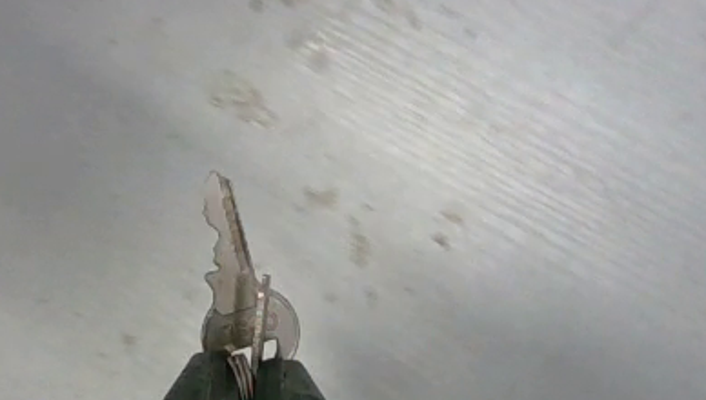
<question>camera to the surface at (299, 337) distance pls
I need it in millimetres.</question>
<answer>206</answer>
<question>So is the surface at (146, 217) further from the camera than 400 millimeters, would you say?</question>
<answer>Nope.</answer>
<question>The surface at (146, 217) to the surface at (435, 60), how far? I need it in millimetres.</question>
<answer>89</answer>
